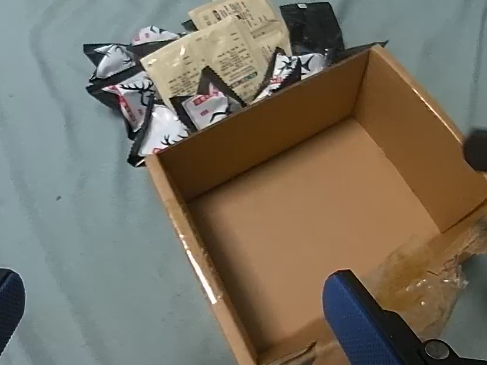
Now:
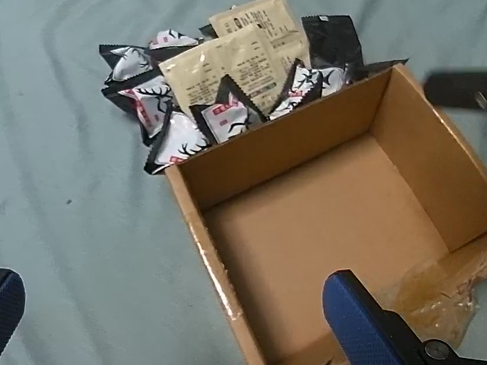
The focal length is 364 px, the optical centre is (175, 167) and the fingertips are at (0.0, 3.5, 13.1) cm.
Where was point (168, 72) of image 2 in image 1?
[150, 67]
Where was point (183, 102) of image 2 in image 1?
[165, 94]
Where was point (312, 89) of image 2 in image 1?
[290, 74]
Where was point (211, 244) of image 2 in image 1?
[191, 230]
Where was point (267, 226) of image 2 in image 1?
[251, 214]
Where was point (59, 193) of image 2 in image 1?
[50, 191]
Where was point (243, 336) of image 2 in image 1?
[224, 319]
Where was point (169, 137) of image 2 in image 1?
[152, 130]
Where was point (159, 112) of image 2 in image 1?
[142, 106]
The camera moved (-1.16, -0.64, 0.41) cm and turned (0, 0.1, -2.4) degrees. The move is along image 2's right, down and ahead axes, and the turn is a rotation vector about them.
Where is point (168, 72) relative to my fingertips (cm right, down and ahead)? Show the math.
In image 1: (150, 67)
Lens distortion: too large to triangulate
Depth by eye: about 28.4 cm
Right of the camera = (x - centre x) * depth / focal length = (168 - 175) * 28.4 / 364 = -0.5 cm
Down from the camera = (y - centre y) * depth / focal length = (72 - 167) * 28.4 / 364 = -7.4 cm
Offset = (right, down, depth) - fingertips = (-0.5, -7.4, 28.4) - (0.0, 3.5, 13.1) = (-0.5, -10.9, 15.3) cm
Is that point where the fingertips would close? no
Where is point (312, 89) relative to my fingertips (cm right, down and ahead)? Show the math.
In image 1: (290, 74)
Lens distortion: too large to triangulate
Depth by eye: about 25.5 cm
Right of the camera: about 10.3 cm
Down from the camera: about -5.8 cm
Offset = (right, down, depth) - fingertips = (10.3, -5.8, 25.5) - (0.0, 3.5, 13.1) = (10.3, -9.3, 12.4) cm
Is that point where the fingertips would close? no
